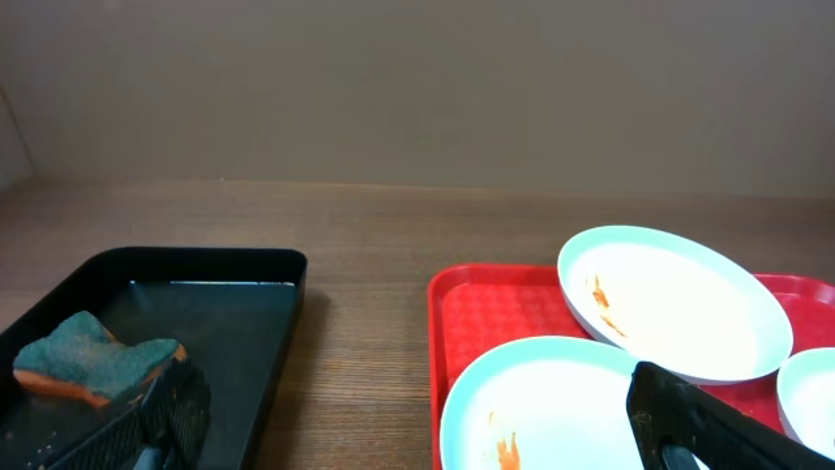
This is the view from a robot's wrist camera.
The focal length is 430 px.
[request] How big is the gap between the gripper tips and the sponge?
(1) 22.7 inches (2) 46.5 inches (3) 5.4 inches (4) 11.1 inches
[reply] (4)
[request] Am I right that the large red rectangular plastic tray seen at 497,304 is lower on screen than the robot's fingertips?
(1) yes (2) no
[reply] (2)
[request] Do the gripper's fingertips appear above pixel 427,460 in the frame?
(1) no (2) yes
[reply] (2)
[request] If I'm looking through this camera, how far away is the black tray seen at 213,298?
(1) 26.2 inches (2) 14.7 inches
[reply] (2)
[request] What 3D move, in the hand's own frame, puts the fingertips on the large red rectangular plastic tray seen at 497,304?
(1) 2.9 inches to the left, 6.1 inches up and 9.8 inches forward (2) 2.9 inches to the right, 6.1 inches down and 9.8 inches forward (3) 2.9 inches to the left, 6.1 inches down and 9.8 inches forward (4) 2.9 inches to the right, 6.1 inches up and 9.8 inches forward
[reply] (2)
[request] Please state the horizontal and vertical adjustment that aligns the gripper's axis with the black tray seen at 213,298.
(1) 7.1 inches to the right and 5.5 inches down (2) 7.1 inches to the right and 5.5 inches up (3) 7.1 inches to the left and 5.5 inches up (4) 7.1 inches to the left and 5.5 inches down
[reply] (4)
